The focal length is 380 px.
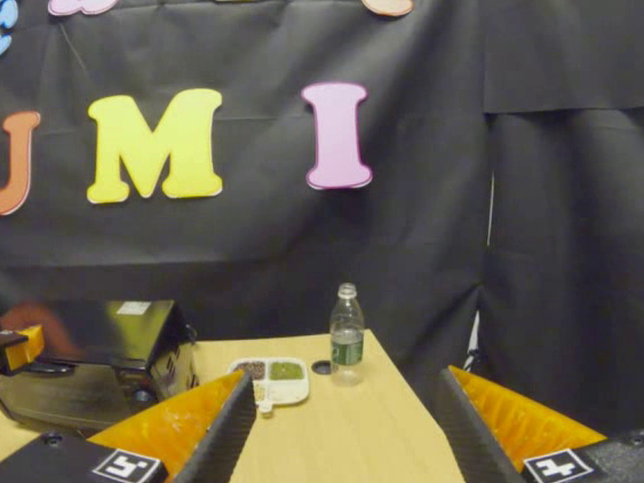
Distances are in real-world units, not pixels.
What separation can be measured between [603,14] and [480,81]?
0.495 metres

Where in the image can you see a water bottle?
[348,334]

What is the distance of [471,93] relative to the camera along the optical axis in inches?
37.65

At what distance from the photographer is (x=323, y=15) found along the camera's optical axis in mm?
858

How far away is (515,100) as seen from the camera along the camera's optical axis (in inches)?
33.49

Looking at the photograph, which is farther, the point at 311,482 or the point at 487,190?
the point at 487,190

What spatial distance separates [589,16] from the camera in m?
0.539

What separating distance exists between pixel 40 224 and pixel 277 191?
25.92 inches

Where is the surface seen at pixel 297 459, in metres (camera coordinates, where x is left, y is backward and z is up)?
(0.042, -0.456, -0.368)

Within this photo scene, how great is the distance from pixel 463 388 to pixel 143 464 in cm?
11.3

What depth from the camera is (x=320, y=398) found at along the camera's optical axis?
1.979 feet

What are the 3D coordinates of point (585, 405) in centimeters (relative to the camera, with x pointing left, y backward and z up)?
(-60.3, -60.6, -44.3)

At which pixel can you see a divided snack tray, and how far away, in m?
(272, 378), 0.645 m

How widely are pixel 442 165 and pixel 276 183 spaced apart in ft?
1.506

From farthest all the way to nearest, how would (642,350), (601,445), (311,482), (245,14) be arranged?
(245,14) → (642,350) → (311,482) → (601,445)

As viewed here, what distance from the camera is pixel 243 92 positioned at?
86.2cm

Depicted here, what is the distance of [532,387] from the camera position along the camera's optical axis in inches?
30.80

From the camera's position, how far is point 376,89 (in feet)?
2.947

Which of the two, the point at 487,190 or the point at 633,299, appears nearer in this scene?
the point at 633,299
